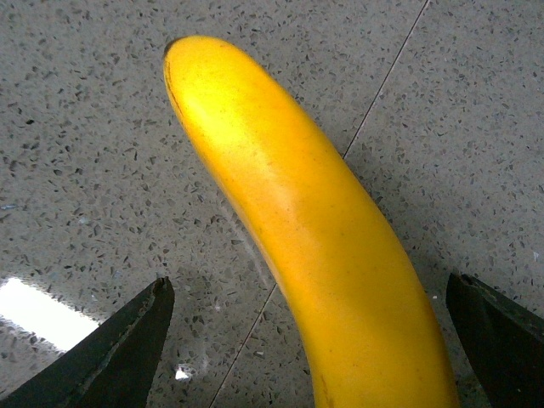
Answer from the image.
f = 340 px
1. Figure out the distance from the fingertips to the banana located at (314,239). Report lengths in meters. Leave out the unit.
0.024
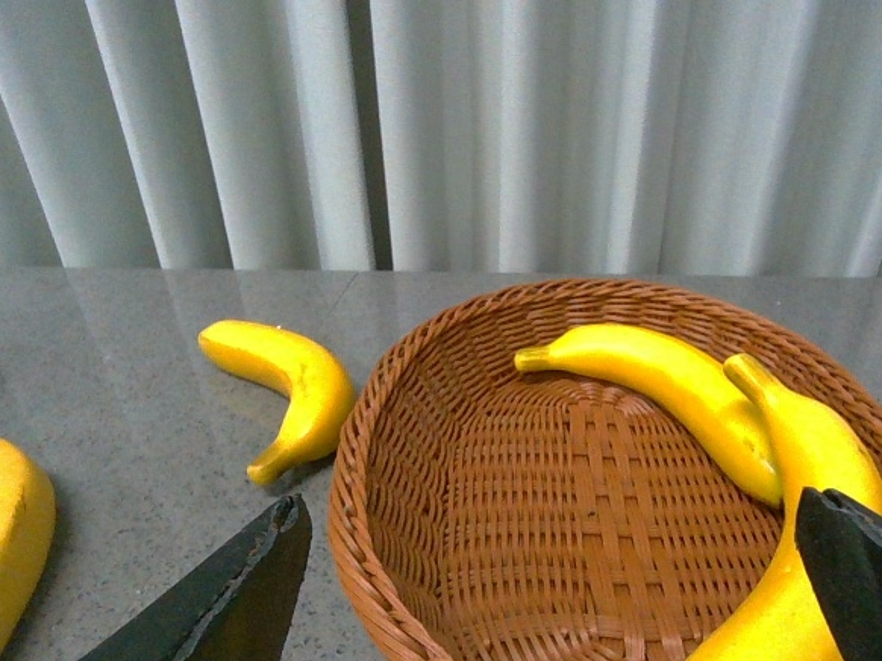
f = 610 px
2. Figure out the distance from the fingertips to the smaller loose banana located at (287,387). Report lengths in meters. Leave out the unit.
0.318
